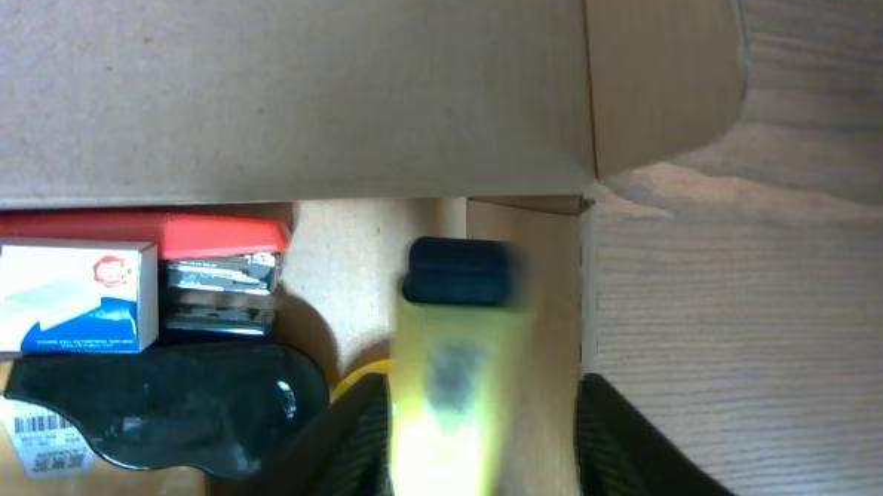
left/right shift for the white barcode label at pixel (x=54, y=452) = 13.2 centimetres to the left.
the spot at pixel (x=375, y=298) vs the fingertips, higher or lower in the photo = Higher.
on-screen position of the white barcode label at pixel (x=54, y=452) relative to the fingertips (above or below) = Below.
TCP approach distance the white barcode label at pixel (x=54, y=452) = 3.2 centimetres.
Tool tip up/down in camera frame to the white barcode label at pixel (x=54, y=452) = Down.
